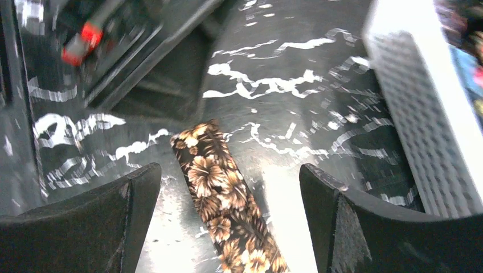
Operator: Is the gripper to the left of the white basket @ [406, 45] in the image? (Y/N)
Robot: Y.
Operator: Robot, is the fabric @ [224, 200] under 13cm from your finger tips? (Y/N)
Robot: Y.
